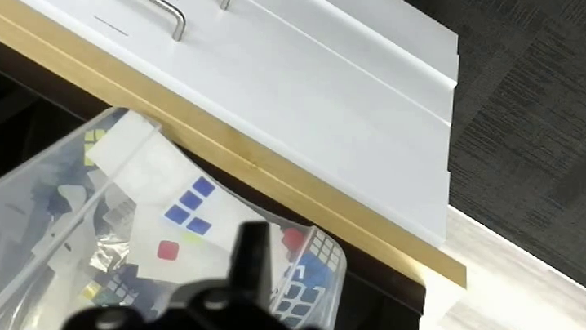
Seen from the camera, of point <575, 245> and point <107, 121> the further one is point <575, 245>.
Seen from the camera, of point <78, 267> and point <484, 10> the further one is point <484, 10>.
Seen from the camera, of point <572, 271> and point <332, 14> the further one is point <572, 271>.
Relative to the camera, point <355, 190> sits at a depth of 0.57 m.
